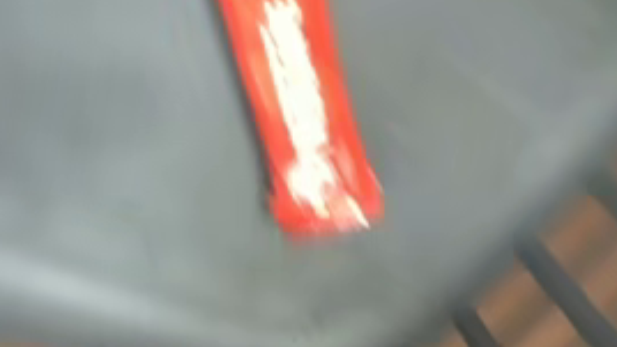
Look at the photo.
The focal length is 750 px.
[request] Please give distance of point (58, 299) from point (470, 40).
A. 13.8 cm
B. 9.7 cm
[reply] A. 13.8 cm
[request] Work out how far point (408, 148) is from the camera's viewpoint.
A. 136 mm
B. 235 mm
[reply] B. 235 mm
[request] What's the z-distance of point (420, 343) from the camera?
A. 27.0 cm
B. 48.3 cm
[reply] A. 27.0 cm
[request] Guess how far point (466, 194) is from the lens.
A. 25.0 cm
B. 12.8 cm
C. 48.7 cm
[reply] A. 25.0 cm
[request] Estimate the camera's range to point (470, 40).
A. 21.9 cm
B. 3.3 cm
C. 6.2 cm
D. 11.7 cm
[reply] A. 21.9 cm
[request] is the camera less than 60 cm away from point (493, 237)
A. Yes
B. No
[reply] A. Yes
